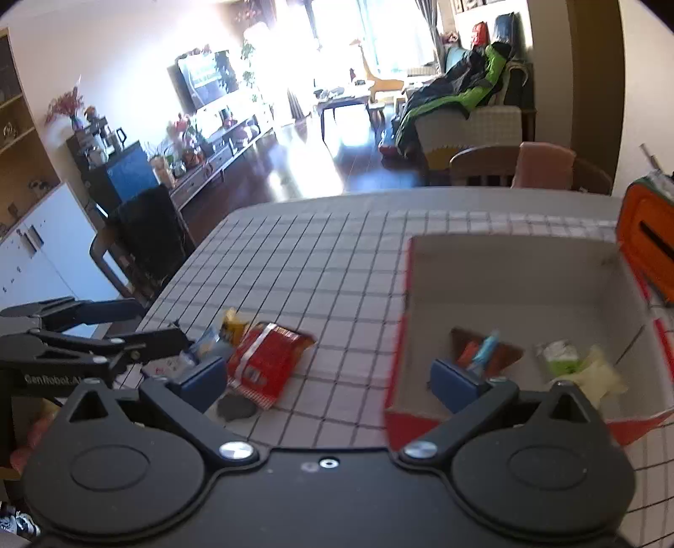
Question: Does pixel (597,285) fall at a range of less than 50 centimeters from the camera? True or false?
Answer: true

Question: closest to cam between pixel (415,389) and pixel (81,251)? Answer in a sentence.
Answer: Pixel (415,389) is the nearer one.

Question: So how far away from us is pixel (558,251) in this picture in cm? Tell me briefly.
Answer: Approximately 28.5 centimeters.

Question: Which would the camera see as farther away: pixel (439,154) or pixel (355,100)? Answer in a sentence.
Answer: Pixel (355,100), it's more distant.

Question: distance from pixel (106,227) to pixel (415,389) in cm? Tell me briefly.
Answer: Roughly 118.2 centimeters in a straight line.

Question: Tell me the distance from the camera to pixel (106,227). Measure in cm. Tell me briefly.
Answer: 95.0 centimeters, roughly.

